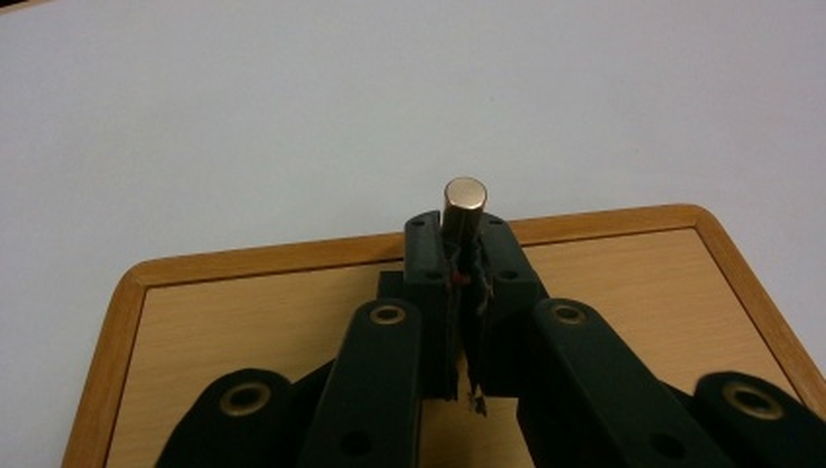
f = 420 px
Locate the small metal cylinder in 3D relative to the camera. Output x, y, z in inches, where the axes are x right, y down, z forward.
Answer: [0.4, -0.3, 3.4]
